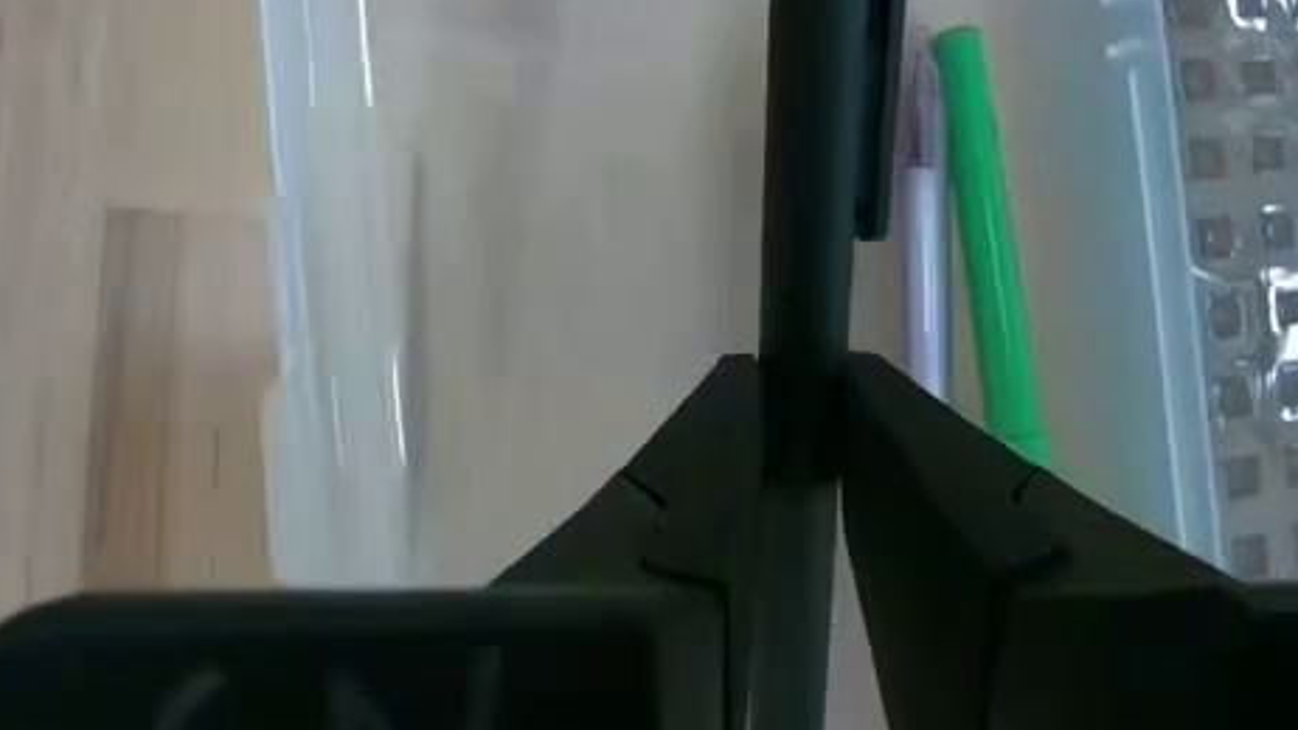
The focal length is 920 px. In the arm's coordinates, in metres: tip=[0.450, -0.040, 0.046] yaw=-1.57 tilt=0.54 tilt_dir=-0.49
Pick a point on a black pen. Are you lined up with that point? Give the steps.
Black pen: pixel (810, 141)
Going straight down, the gripper lands at: (820, 405)
Offset right in the image: about -0.006 m
Offset up in the image: about 0.029 m
Image right, in the arm's axes = (cos(yaw), sin(yaw)) = (cos(-1.57), sin(-1.57)) = (0.001, -1.000)
Image up, in the arm's axes = (-sin(yaw), cos(yaw)) = (1.000, 0.001)
Move = offset right * image right + offset up * image up = -0.006 * (0.001, -1.000) + 0.029 * (1.000, 0.001) = (0.029, 0.006) m
New position = tip + move = (0.450, -0.040) + (0.029, 0.006) = (0.479, -0.034) m
Length of the move = sqrt(0.029^2 + 0.006^2) = 0.030 m
Lined up (within 0.02 m)? 0.030 >= 0.02, so no
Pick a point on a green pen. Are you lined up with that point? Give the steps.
Green pen: pixel (987, 254)
Going straight down, the gripper lands at: (820, 405)
Offset right in the image: about 0.048 m
Offset up in the image: about 0.024 m
Image right, in the arm's axes = (cos(yaw), sin(yaw)) = (cos(-1.57), sin(-1.57)) = (0.001, -1.000)
Image up, in the arm's axes = (-sin(yaw), cos(yaw)) = (1.000, 0.001)
Move = offset right * image right + offset up * image up = 0.048 * (0.001, -1.000) + 0.024 * (1.000, 0.001) = (0.024, -0.048) m
New position = tip + move = (0.450, -0.040) + (0.024, -0.048) = (0.474, -0.088) m
Length of the move = sqrt(0.024^2 + (-0.048)^2) = 0.054 m
Lined up (within 0.02 m)? 0.054 >= 0.02, so no
